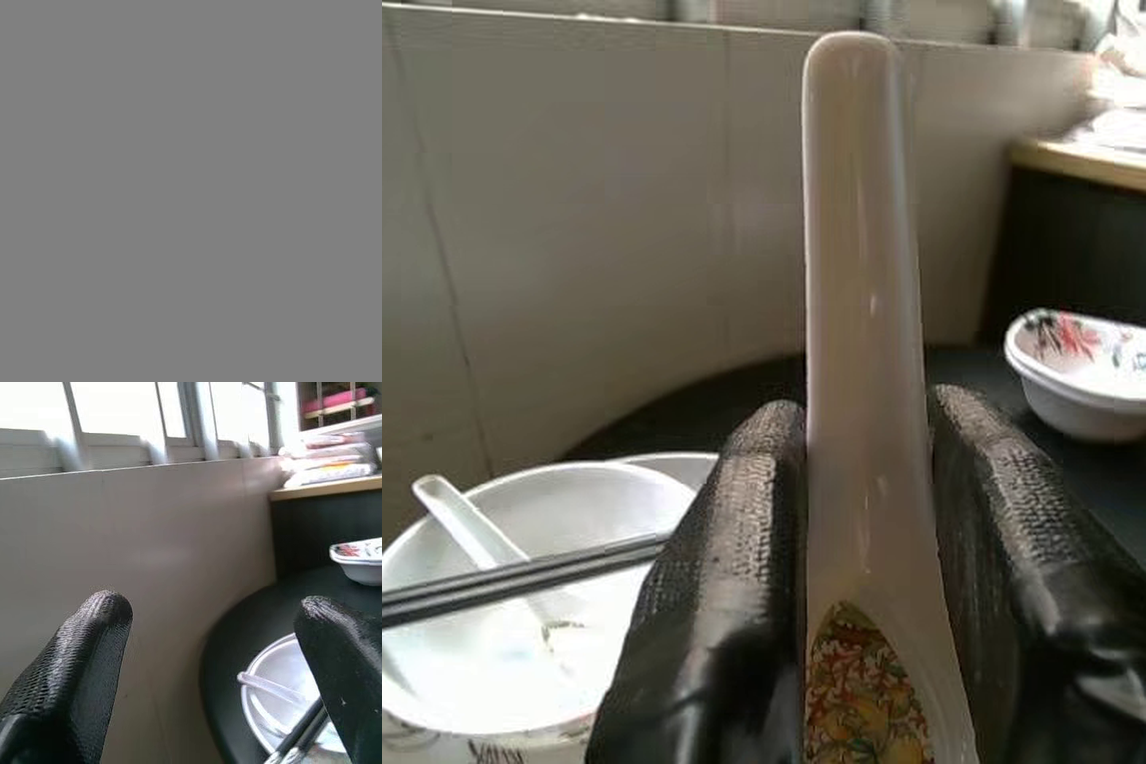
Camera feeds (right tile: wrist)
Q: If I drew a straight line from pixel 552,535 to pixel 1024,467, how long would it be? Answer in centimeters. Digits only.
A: 28.1
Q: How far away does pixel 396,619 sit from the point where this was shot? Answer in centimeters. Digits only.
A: 23.4
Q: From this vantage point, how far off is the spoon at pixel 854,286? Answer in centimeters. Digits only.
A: 9.7
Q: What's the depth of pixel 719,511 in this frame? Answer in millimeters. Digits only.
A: 68
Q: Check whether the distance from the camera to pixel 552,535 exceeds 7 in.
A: yes
